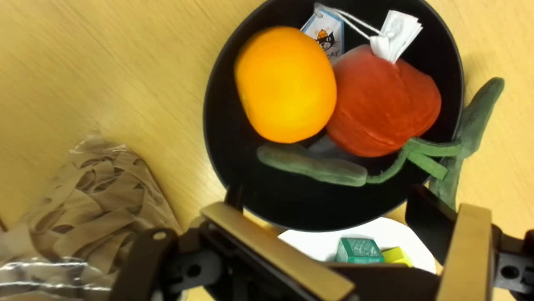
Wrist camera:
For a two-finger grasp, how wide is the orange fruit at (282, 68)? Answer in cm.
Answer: 6.0
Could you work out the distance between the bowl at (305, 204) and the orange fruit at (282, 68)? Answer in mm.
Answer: 122
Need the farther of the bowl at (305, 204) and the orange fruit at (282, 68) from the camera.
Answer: bowl
